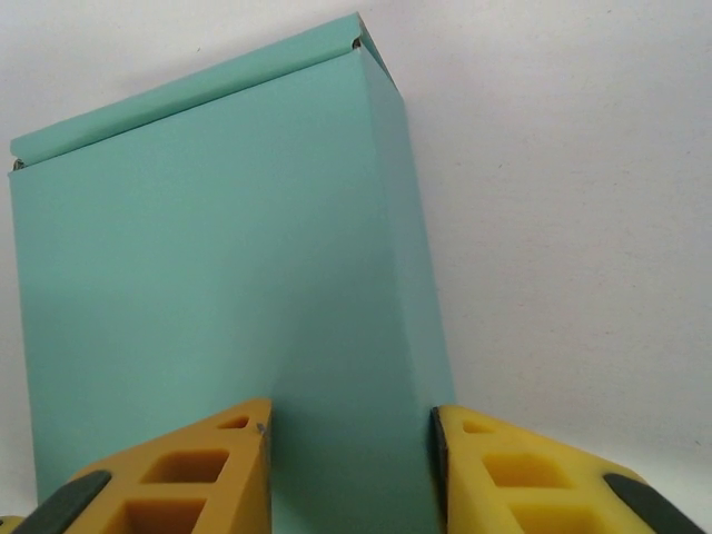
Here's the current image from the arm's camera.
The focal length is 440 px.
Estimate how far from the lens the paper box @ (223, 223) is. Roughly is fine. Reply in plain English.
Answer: The paper box @ (223, 223) sits about 10 centimeters away.
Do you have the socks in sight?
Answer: no
